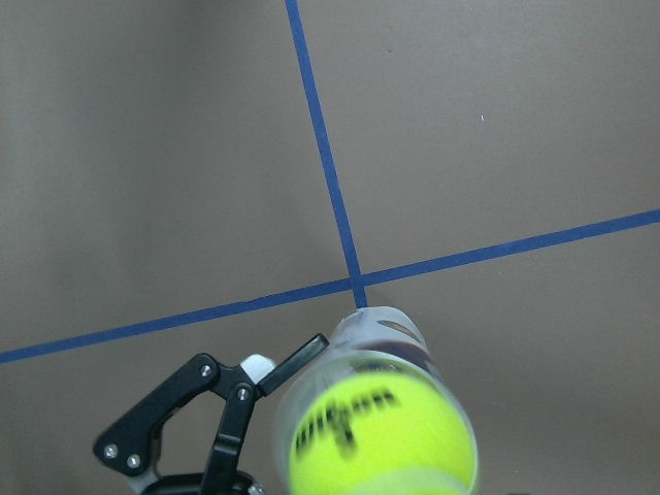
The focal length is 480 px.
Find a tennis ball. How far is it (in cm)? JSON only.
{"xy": [382, 432], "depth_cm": 13.5}
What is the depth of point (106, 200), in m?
0.442
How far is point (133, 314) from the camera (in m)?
0.434
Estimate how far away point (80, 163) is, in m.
0.447
